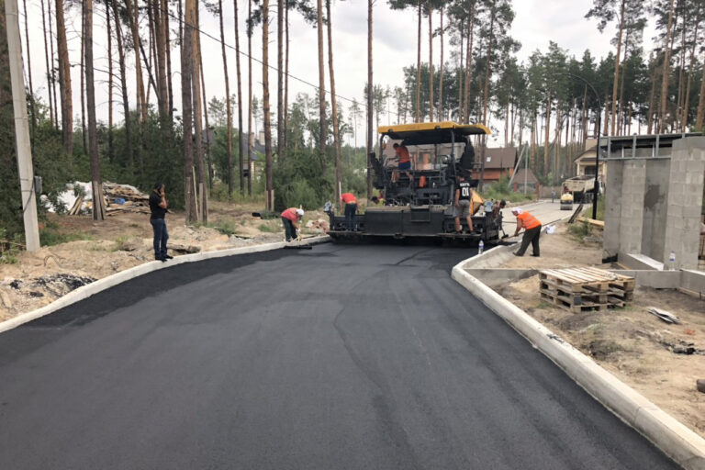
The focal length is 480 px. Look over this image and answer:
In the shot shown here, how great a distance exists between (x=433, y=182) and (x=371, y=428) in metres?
11.2

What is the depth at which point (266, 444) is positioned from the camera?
3.36 metres

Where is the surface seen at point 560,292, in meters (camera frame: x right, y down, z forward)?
(3.17, 0.87, 7.36)

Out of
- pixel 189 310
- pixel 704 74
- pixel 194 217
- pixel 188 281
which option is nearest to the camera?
pixel 189 310

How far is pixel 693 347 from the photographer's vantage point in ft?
17.7

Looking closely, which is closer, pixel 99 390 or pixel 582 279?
pixel 99 390

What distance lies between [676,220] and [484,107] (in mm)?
32436

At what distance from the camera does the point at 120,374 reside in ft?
15.0

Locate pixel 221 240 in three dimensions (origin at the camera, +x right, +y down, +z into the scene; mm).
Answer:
(-3750, 171, 13844)

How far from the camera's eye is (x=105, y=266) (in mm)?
8859

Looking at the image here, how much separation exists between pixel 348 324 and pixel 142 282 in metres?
4.30

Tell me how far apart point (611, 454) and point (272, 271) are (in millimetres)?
7634

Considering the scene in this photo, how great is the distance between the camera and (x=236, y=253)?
12180 millimetres

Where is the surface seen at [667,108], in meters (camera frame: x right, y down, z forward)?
(28.46, -11.39, 43.59)

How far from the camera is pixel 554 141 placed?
65062 mm

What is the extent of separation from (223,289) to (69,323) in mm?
2494

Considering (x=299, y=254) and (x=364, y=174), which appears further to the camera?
(x=364, y=174)

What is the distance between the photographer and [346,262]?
11.4 metres

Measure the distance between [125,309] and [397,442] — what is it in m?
4.94

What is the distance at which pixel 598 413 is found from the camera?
3.85 m

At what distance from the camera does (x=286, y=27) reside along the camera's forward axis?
2839 centimetres

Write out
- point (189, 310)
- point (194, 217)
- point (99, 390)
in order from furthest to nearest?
point (194, 217), point (189, 310), point (99, 390)

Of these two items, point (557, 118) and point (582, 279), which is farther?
point (557, 118)
